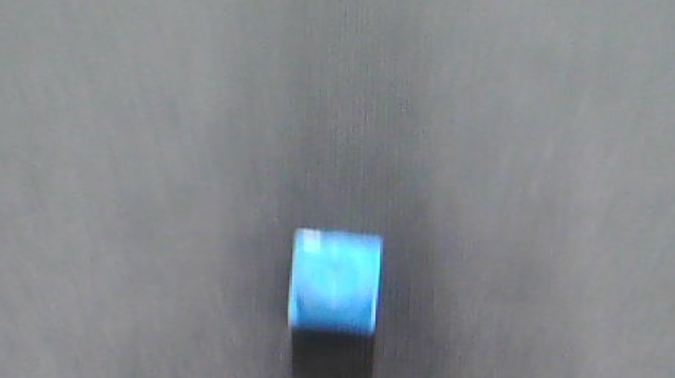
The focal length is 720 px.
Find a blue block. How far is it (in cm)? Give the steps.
Position in the image: (335, 264)
Opposite edges: (292, 277), (379, 285)
Size in the image = sqrt((379 - 292)**2 + (285 - 277)**2) = 87 px
Actual size ~ 3.1 cm
Distance from the camera = focal length * actual size / size in the image = 720 * 3.1 / 87 = 25.7 cm
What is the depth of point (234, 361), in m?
0.286
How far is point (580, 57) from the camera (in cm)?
30.7
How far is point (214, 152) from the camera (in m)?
0.296
